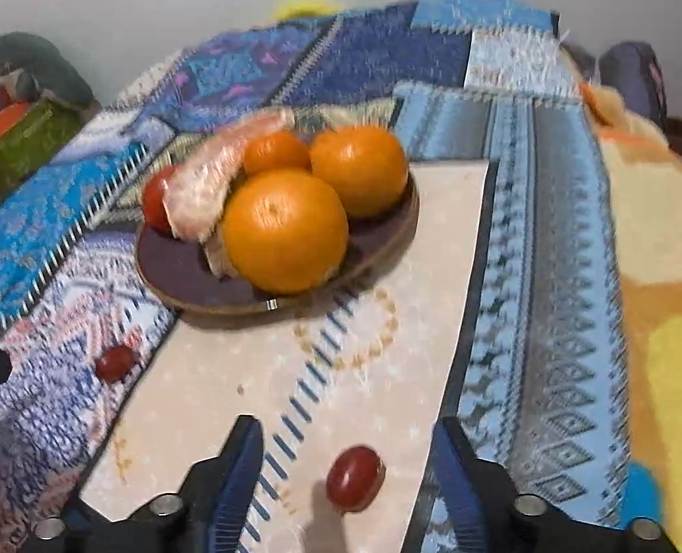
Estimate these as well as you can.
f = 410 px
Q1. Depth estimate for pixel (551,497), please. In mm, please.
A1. Approx. 132 millimeters.

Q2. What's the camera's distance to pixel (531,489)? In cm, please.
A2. Approx. 13.7 centimeters.

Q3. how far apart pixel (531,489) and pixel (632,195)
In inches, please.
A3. Approx. 8.4 inches.

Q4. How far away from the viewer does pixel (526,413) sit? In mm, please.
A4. Approx. 158 millimeters.

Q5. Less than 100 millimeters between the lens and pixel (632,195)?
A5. No.

